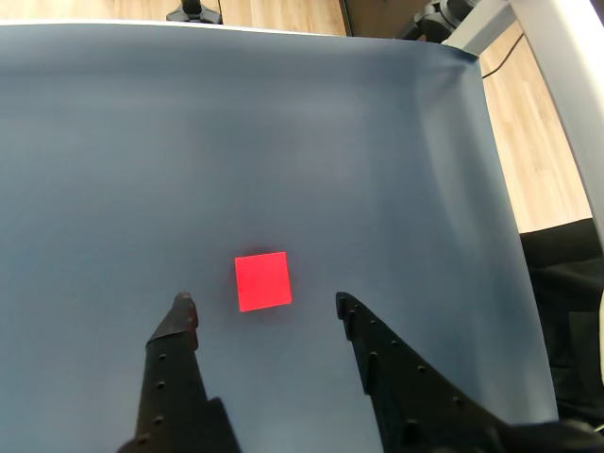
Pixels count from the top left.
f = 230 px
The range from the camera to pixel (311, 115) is 22.0 centimeters.
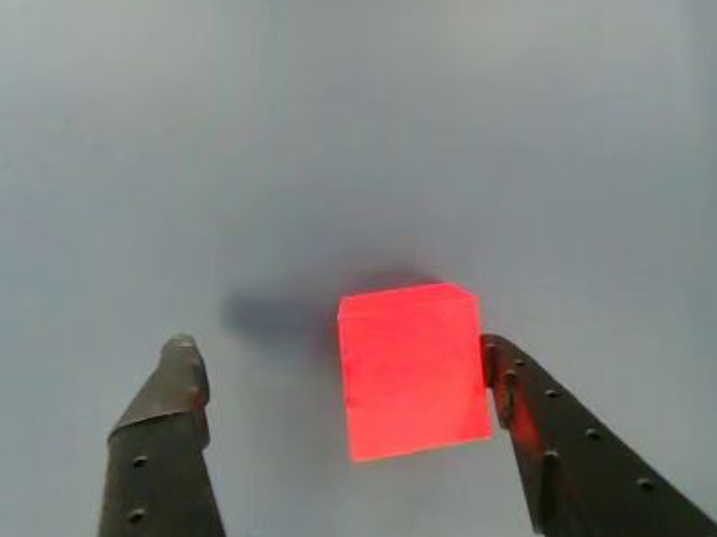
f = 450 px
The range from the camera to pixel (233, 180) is 15.2 centimeters.
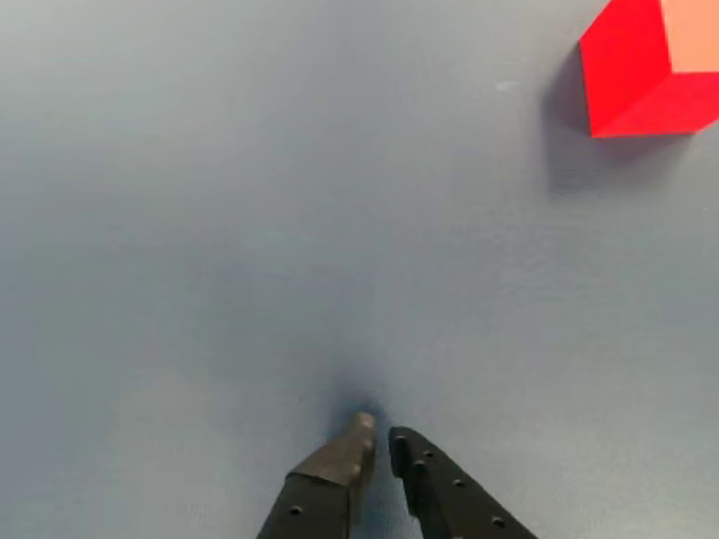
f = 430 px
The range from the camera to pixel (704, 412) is 12.4 centimeters.
